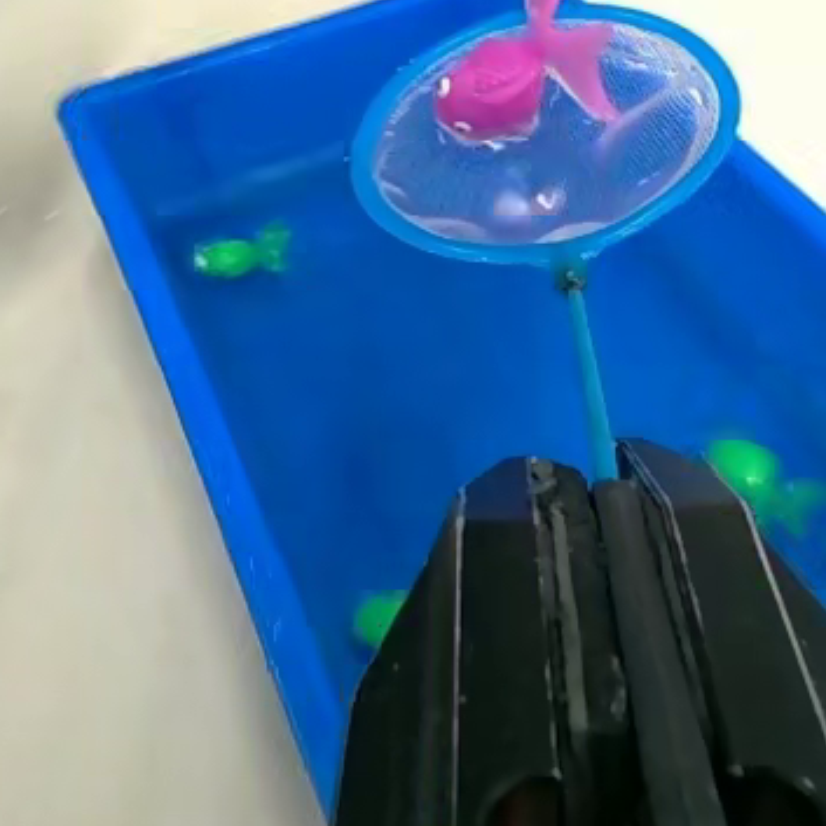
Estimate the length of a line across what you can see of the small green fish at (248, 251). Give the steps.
Physical size ~ 3.6 cm
Opposite edges: (191, 258), (287, 247)
Size in the image = sqrt((287 - 191)**2 + (258 - 247)**2) = 97 px
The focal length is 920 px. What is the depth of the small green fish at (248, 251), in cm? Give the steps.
Distance = focal length * physical size / size in the image = 920 * 3.6 / 97 = 34.1 cm
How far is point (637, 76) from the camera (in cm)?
18.7
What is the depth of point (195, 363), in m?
0.24
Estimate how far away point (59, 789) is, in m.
0.25
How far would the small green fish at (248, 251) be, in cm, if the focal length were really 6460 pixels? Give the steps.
Distance = focal length * physical size / size in the image = 6460 * 3.6 / 97 = 239.8 cm
